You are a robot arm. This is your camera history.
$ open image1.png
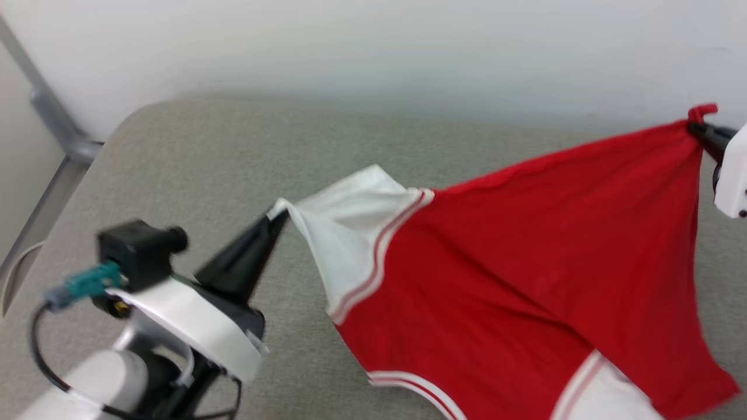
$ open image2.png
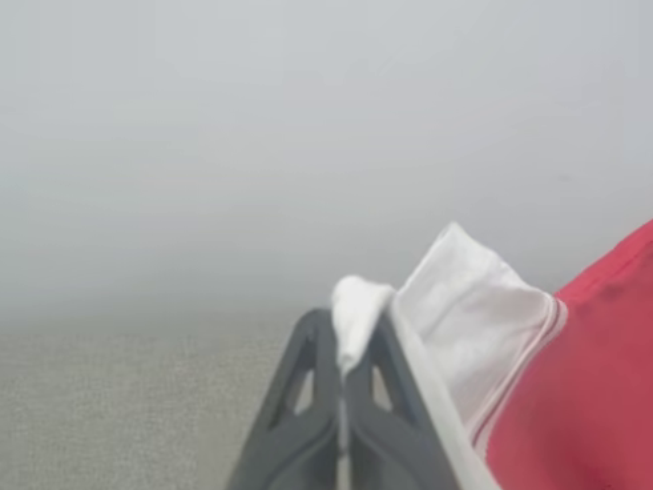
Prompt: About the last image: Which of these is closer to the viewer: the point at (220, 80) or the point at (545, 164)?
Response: It's the point at (220, 80).

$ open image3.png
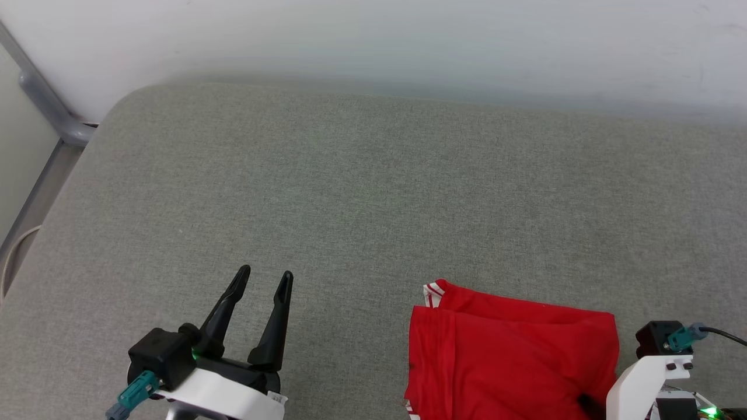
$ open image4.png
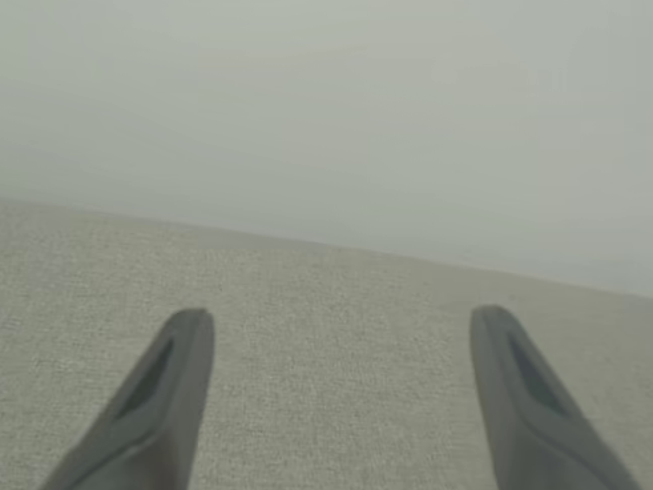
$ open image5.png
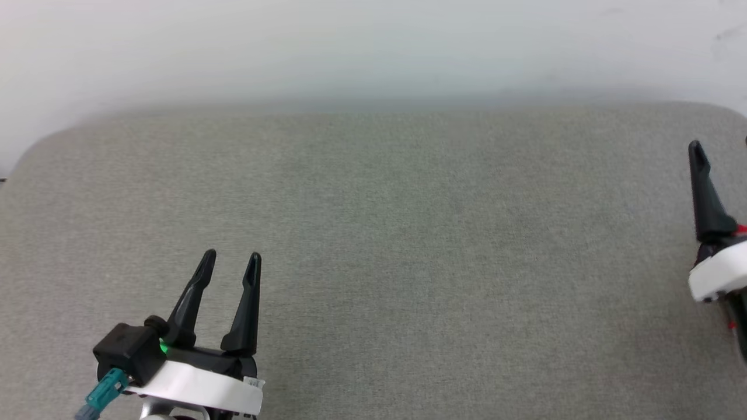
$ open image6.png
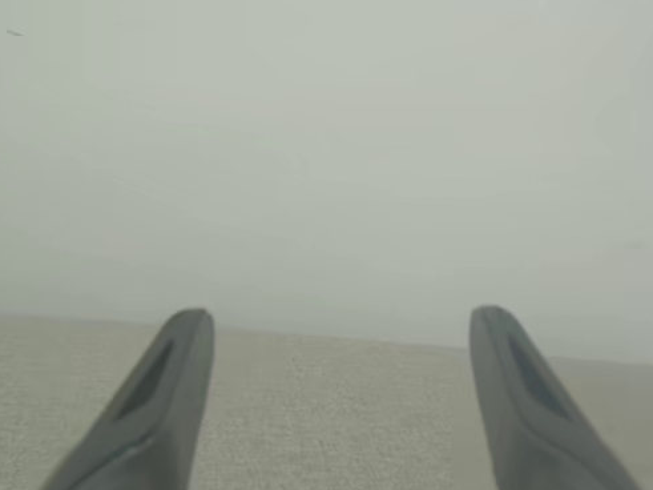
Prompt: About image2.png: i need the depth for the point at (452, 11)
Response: The camera is 65.0 centimeters from the point at (452, 11).

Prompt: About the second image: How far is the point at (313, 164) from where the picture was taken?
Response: 69.3 centimeters from the camera.

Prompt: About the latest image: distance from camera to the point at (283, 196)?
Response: Approximately 62.9 centimeters.

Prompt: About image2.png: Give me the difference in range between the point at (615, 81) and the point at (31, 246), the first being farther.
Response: 10.4 centimeters farther.

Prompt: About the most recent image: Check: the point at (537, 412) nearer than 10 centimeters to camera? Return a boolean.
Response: true

